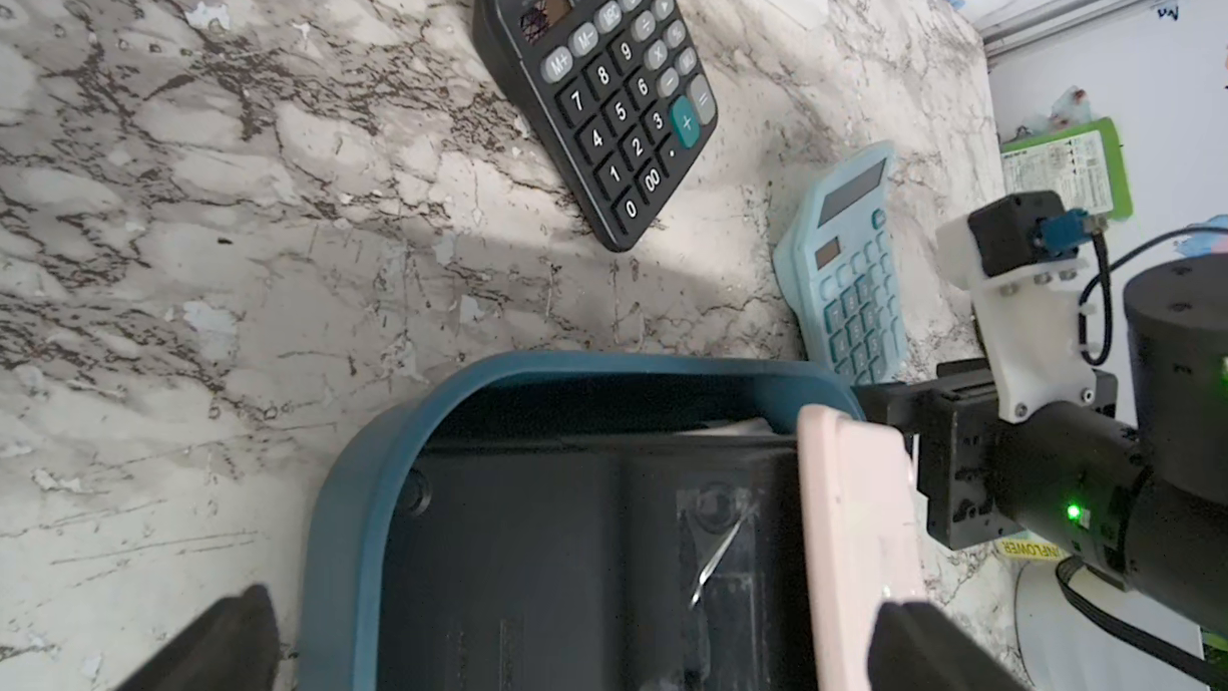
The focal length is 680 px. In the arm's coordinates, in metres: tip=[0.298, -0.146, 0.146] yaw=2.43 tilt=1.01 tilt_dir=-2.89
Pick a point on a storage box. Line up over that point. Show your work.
Storage box: pixel (328, 576)
Spot straight below the gripper: (351, 578)
Error right in the image ~ 0.008 m, after correcting for the viewing angle (in raw pixels, the point is left of the landing spot)
Error up in the image ~ -0.003 m
Image right, in the arm's axes = (cos(yaw), sin(yaw)) = (cos(2.43), sin(2.43)) = (-0.757, 0.653)
Image up, in the arm's axes = (-sin(yaw), cos(yaw)) = (-0.653, -0.757)
Move = error right * image right + error up * image up = 0.008 * (-0.757, 0.653) + (-0.003) * (-0.653, -0.757) = (-0.004, 0.007) m
Goal = tip + move = (0.298, -0.146) + (-0.004, 0.007) = (0.294, -0.139) m
Length of the move = sqrt((-0.004)**2 + 0.007**2) = 0.008 m
Already lined up (within 0.02 m)? 0.008 < 0.02, so yes
